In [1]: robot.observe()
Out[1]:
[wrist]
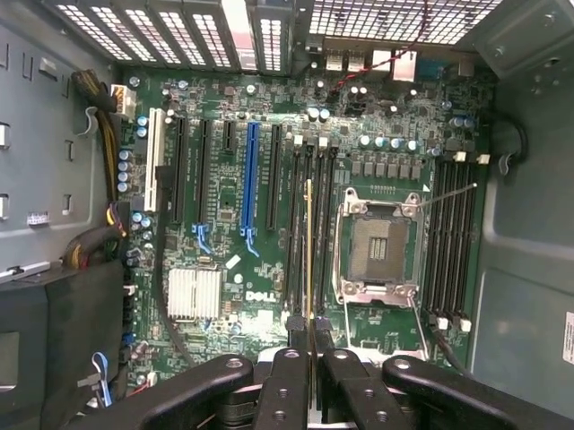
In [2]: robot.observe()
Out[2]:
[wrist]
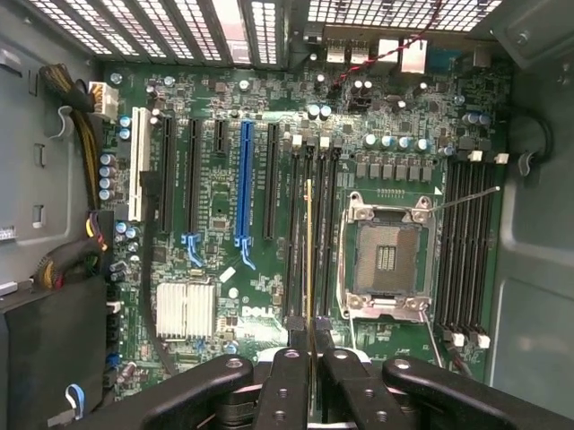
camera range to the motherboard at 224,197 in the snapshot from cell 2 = 282 mm
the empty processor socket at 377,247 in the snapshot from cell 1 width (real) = 77 mm
